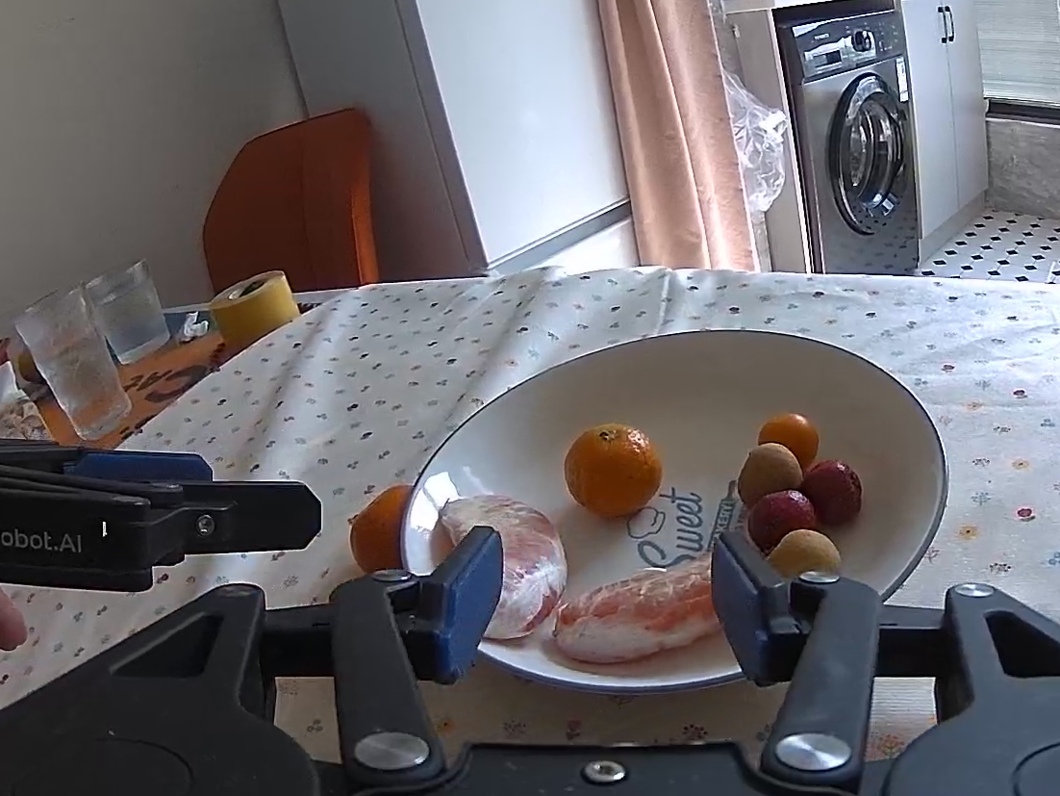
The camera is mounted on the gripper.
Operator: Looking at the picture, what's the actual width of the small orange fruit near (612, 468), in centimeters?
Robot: It measures about 3.8 cm.
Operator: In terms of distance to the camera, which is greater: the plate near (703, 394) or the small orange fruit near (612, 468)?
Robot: The plate, it's more distant.
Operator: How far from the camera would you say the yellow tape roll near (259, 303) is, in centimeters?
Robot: I'd say 58.7 cm.
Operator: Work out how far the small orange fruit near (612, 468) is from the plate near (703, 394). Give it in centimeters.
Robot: Looks like 7.4 cm.
